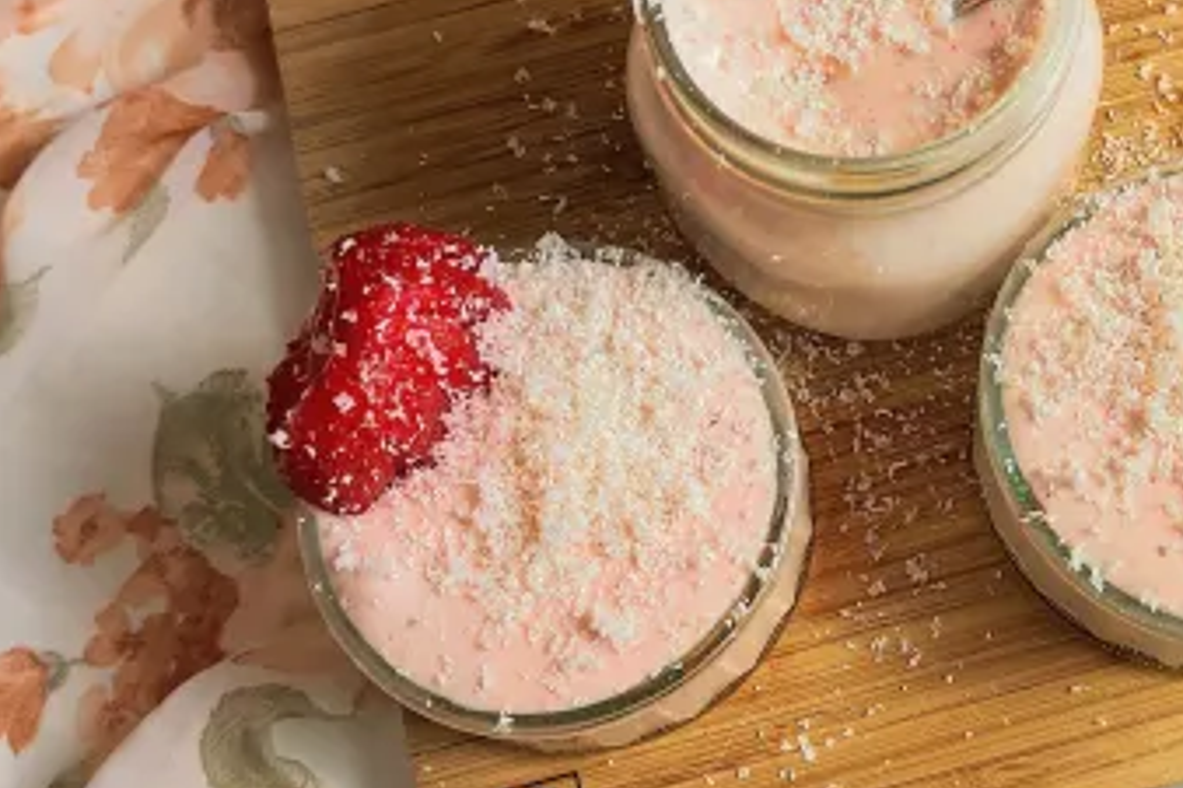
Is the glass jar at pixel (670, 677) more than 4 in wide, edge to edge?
No
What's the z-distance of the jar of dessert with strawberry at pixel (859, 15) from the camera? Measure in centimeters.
Around 50.9 cm
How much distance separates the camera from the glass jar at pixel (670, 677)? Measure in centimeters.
Around 51.1 cm
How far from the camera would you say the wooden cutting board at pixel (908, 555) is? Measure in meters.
Around 0.546 m
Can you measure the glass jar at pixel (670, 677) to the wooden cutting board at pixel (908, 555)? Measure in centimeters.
Around 5.4 cm
